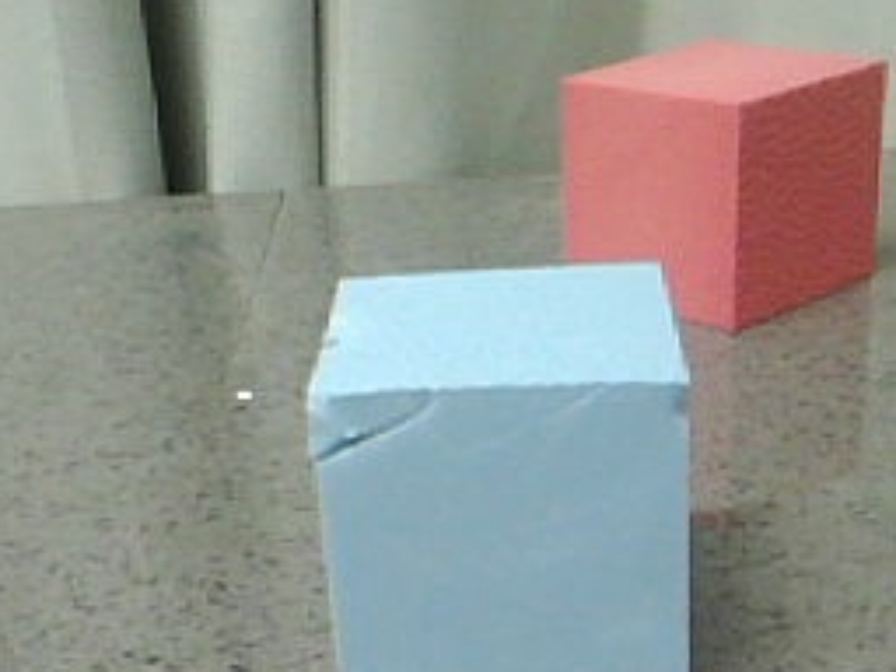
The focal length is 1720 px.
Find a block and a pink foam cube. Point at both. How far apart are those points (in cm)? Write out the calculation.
Block: at (498, 414), depth ≈ 27.2 cm
Pink foam cube: at (722, 159), depth ≈ 43.7 cm
Offset in the image plane ≈ 10.5 cm
Depth offset = 43.7 - 27.2 = 16.5 cm
Straight-line distance = √(offset in the image plane² + depth offset²) = √(10.5² + 16.5²) = 19.6 cm
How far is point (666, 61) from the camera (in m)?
0.480
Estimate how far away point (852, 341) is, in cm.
43.8
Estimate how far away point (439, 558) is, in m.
0.284
